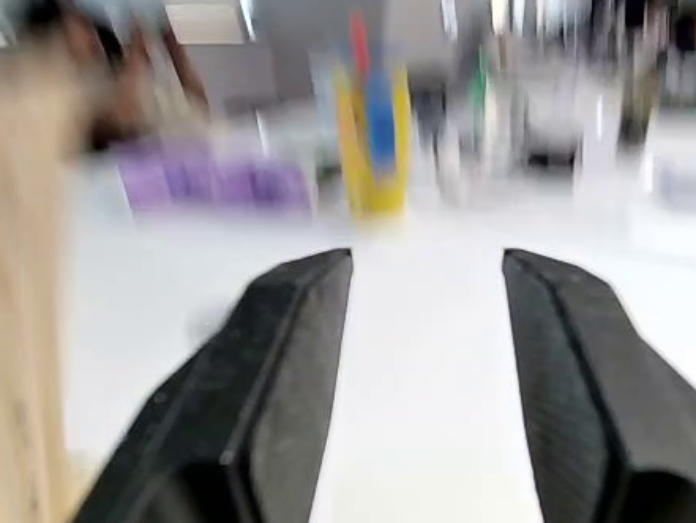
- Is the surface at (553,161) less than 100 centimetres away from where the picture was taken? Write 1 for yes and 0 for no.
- 1
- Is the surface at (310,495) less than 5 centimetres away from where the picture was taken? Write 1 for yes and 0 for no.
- 0
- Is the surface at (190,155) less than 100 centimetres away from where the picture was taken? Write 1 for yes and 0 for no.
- 1
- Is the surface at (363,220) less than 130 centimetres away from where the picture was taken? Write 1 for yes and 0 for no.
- 1
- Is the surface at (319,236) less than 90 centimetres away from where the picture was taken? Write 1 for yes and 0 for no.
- 1
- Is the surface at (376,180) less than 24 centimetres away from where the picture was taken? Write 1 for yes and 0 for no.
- 0
